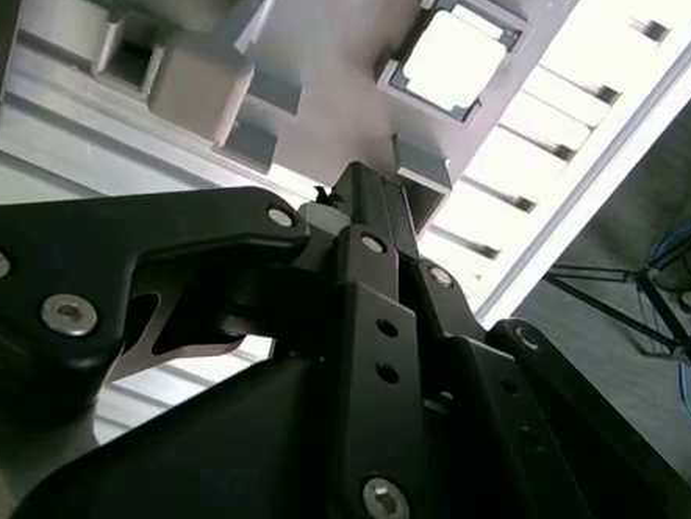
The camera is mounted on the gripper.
Question: How far from the camera would you say pixel (x=571, y=182) is?
Answer: 38.2 centimeters

Question: For pixel (x=297, y=465) and pixel (x=605, y=330), which is farther from the camera?
Answer: pixel (x=605, y=330)

Question: Distance from camera to pixel (x=288, y=185) minus distance to pixel (x=357, y=27): what is it?
Answer: 5.9 centimeters

Question: From where this photo was taken, how far away is pixel (x=408, y=157)?
Answer: 34.2 centimeters

Question: How much is the distance from pixel (x=288, y=185) to pixel (x=408, y=157)?
Answer: 8.3 centimeters

Question: Tell me the distance from the viewpoint to pixel (x=172, y=386).
Answer: 48.1 centimeters

